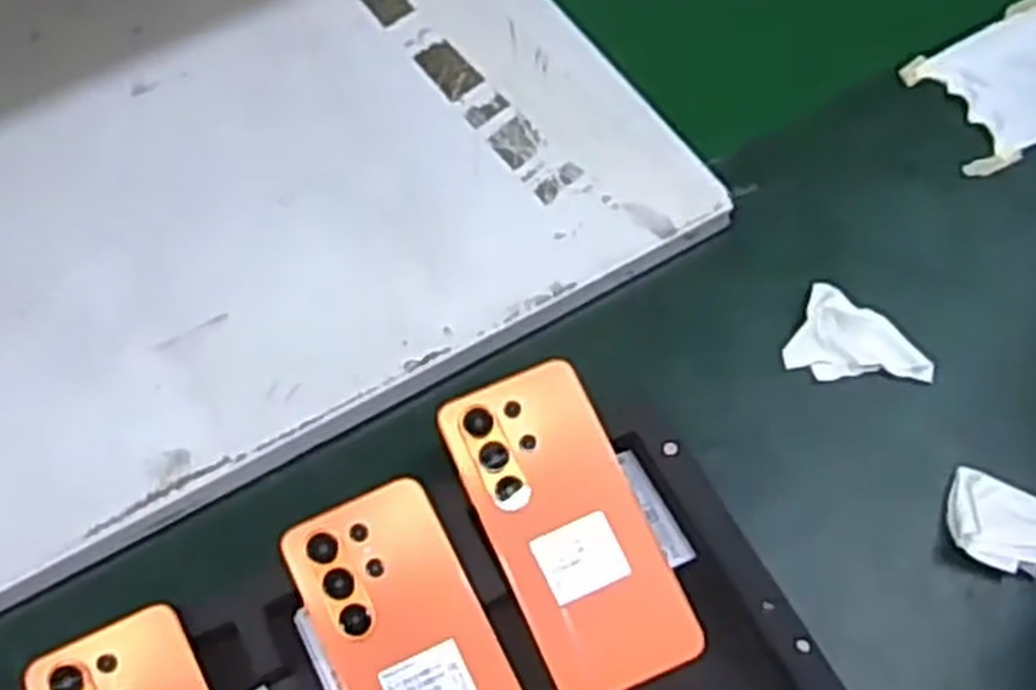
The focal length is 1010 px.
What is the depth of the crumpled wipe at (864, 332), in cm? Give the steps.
Edge pixels: (803, 319), (933, 381)
True span ≈ 8.6 cm
Apparent span = sqrt((933 - 803)^2 + (381 - 319)^2) = 144 px
Depth = focal length * true span / apparent span = 1010 * 8.6 / 144 = 60.3 cm
